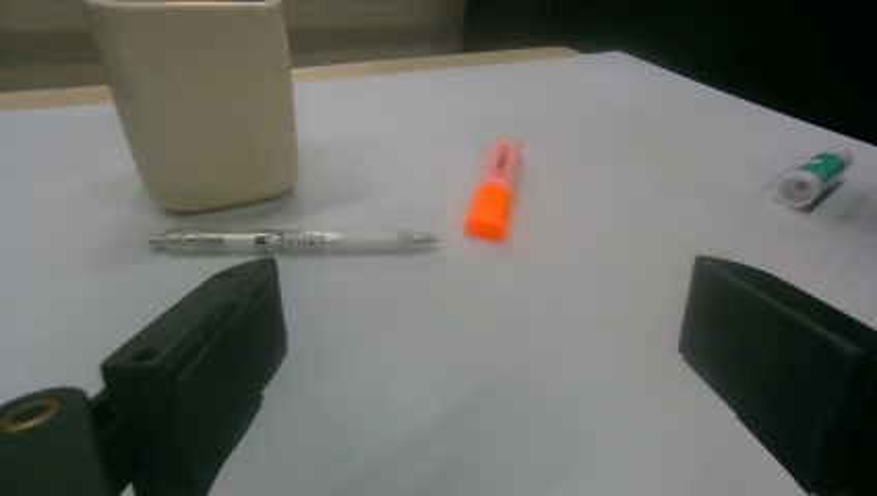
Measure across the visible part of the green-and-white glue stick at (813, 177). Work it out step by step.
Actual size ≈ 2.6 cm
Opposite edges: (804, 164), (823, 191)
Size in pixels = √((823 - 804)² + (191 - 164)²) = 33 px
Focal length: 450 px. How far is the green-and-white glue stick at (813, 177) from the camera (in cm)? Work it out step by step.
Distance from the camera = focal length × actual size / size in pixels = 450 × 2.6 / 33 = 35.5 cm
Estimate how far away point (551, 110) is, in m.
0.43
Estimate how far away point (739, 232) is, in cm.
30.6
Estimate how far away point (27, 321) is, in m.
0.19
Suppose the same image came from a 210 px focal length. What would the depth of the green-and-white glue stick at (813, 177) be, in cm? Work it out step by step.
Distance from the camera = focal length × actual size / size in pixels = 210 × 2.6 / 33 = 16.5 cm
